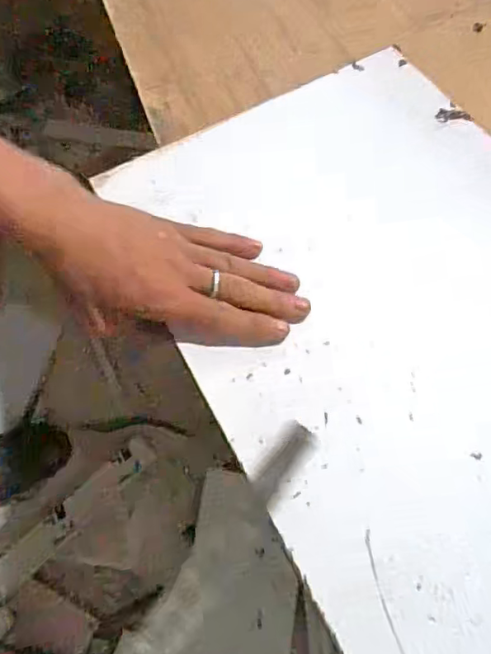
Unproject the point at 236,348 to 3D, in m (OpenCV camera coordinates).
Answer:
(-0.006, 0.011, 0.379)

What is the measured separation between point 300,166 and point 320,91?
74 millimetres

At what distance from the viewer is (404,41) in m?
0.50

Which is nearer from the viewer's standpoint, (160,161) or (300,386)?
(300,386)

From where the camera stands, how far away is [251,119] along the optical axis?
0.45 metres

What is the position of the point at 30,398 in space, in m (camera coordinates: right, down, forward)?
(-0.446, 0.137, 1.207)

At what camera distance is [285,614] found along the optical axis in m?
1.00

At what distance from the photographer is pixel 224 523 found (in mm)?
1070

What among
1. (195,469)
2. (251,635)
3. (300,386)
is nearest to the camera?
(300,386)

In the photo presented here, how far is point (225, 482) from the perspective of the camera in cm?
110.1

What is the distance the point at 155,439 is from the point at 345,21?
0.87m

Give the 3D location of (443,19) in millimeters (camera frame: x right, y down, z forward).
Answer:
(203, -313, 504)

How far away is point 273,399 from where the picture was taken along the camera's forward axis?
1.200ft

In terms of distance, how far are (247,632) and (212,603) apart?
2.73 inches

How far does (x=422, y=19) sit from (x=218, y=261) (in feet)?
1.17

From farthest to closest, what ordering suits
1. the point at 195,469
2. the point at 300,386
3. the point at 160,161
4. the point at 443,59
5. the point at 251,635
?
the point at 195,469 > the point at 251,635 > the point at 443,59 > the point at 160,161 > the point at 300,386

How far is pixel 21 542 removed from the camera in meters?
1.08

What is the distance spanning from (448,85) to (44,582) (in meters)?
1.01

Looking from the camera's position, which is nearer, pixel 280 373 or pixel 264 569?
pixel 280 373

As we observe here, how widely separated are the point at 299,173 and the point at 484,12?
284mm

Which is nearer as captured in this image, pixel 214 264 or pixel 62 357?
pixel 214 264

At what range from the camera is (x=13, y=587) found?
1.05m

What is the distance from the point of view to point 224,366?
375mm
